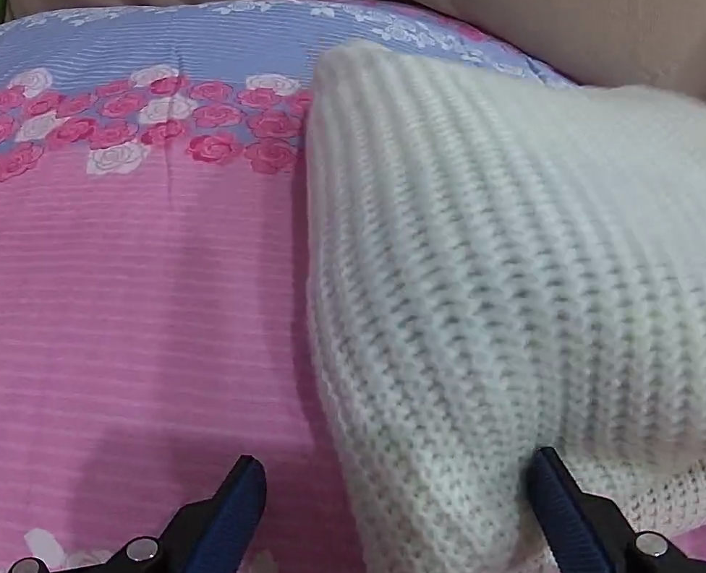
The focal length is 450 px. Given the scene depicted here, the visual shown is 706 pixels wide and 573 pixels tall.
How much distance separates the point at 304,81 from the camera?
11.59 inches

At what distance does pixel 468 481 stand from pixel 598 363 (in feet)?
0.140

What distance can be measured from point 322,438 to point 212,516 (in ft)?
0.180

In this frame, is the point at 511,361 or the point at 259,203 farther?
the point at 259,203

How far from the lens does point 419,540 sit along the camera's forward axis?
9.1 centimetres

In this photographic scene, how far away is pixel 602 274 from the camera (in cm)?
9.5

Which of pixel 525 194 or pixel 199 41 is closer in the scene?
pixel 525 194

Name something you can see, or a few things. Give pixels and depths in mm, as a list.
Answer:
- white knitted garment (539, 275): 98 mm
- pink rose-printed bedsheet (33, 319): 138 mm

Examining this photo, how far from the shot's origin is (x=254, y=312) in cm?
15.9

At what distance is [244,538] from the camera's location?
9.1 cm

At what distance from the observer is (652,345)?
8.9cm

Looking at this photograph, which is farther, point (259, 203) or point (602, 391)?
point (259, 203)

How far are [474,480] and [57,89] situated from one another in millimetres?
352

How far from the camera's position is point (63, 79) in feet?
0.849

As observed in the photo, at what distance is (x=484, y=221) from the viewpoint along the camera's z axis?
10.7 cm

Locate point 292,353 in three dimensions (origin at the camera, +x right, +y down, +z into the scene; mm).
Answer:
(-21, 23, 151)

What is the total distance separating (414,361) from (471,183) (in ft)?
0.165

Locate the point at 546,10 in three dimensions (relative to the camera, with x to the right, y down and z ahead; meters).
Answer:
(0.214, -0.336, 0.416)
